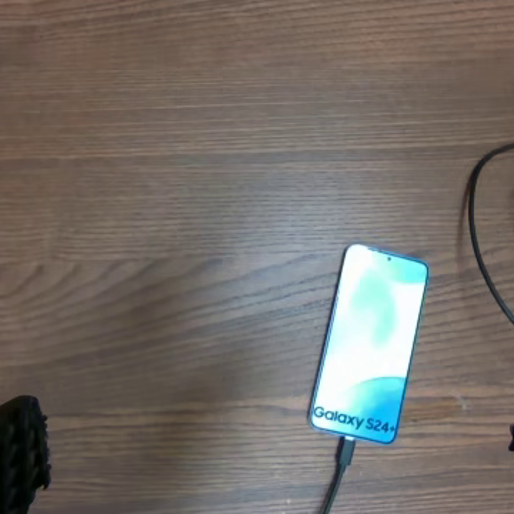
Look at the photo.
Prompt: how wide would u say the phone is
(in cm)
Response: 7 centimeters

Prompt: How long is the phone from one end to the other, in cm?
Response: 16 centimeters

